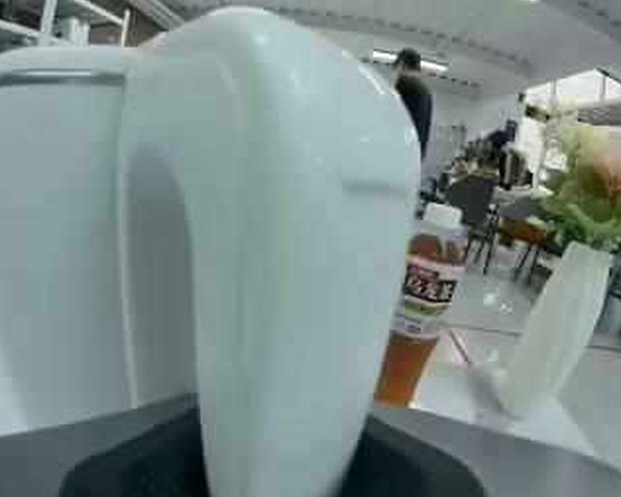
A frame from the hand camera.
Input: How long would a straight line from the surface at (413, 0) to the surface at (509, 77) be? Answer in a sentence.
Output: It's about 7.2 ft.
Input: Is the surface at (447, 293) more distant from the camera than 1 ft?
Output: No.
Input: Find out if the surface at (496, 266) is farther than 4 ft from the camera
Output: Yes.
Input: Tell me which of the surface at (413, 0) and the surface at (500, 83) sits nearer to the lens. Answer in a sentence.
Output: It's the surface at (413, 0).
Input: I'd like the distance from the camera to the surface at (484, 32). Tell me briefly.
Output: 10.9 ft from the camera.
Input: Is distance camera to the surface at (509, 77) smaller than 7.3 ft?
Output: No.
Input: What depth does the camera see the surface at (482, 211) at? Tell me briefly.
Output: Approximately 7.9 ft.
